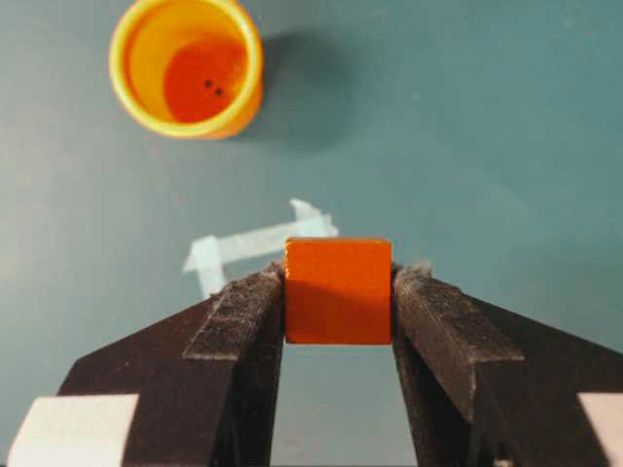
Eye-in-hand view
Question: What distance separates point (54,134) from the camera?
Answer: ~26.2cm

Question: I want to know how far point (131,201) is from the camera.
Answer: ~26.3cm

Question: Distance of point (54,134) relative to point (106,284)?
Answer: ~6.6cm

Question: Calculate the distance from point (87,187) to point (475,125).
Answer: ~16.1cm

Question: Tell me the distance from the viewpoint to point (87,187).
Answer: ~26.3cm

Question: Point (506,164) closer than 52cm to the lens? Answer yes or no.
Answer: Yes

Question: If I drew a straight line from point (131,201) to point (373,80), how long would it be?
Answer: ~11.1cm

